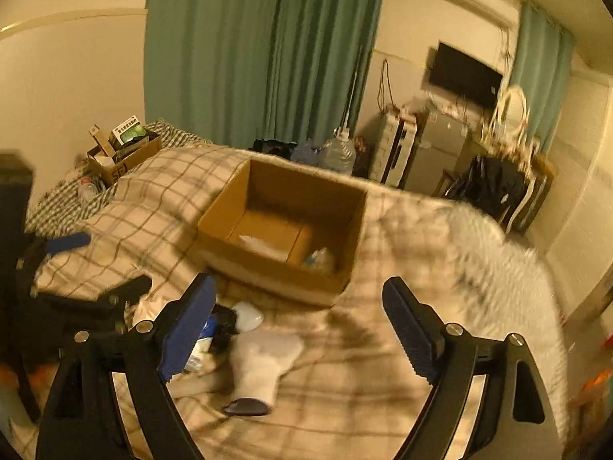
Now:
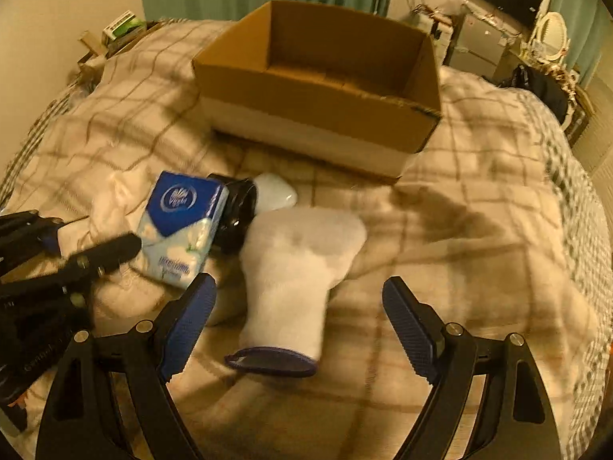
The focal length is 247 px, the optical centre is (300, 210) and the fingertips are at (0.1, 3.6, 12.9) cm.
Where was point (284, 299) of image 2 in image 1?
[253, 379]
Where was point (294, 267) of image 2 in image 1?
[259, 363]
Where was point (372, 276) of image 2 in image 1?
[304, 368]
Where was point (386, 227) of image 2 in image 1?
[317, 340]
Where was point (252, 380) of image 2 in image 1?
[236, 418]
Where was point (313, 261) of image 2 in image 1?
[270, 361]
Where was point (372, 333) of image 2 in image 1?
[301, 397]
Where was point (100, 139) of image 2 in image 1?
[126, 260]
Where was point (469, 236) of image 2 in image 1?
[365, 346]
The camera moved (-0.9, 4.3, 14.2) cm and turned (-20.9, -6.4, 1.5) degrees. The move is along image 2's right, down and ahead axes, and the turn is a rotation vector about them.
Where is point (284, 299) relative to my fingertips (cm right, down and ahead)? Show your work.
Same point in image 1: (253, 379)
Lens distortion: too large to triangulate
Depth ≈ 12.6 cm
Right of the camera ≈ -0.9 cm
Down from the camera ≈ 4.8 cm
From the fingertips = (right, down, depth) − fingertips = (-0.9, 4.8, 12.6) − (0.1, 3.6, 12.9) = (-1.0, 1.2, -0.3) cm
Between the fingers? maybe
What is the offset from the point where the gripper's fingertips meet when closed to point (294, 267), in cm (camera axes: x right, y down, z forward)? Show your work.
Same point in image 1: (259, 363)
Lens distortion: too large to triangulate
Depth ≈ 13.9 cm
Right of the camera = (x − centre x) × depth / focal length = (294 − 300) × 13.9 / 247 = -0.3 cm
Down from the camera = (y − centre y) × depth / focal length = (267 − 210) × 13.9 / 247 = 3.2 cm
From the fingertips = (right, down, depth) − fingertips = (-0.3, 3.2, 13.9) − (0.1, 3.6, 12.9) = (-0.4, -0.4, 1.0) cm
Between the fingers? maybe
